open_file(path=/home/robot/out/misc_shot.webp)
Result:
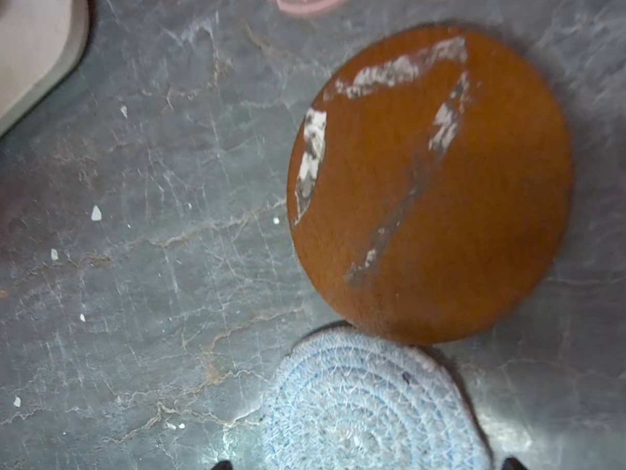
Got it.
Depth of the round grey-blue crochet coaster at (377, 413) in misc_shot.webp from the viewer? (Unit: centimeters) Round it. Approximately 16 cm.
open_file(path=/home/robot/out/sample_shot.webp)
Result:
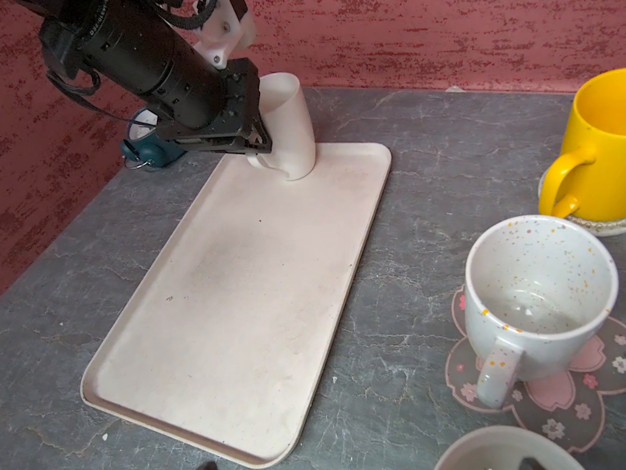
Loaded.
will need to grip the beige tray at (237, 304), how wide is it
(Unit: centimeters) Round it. Approximately 39 cm.
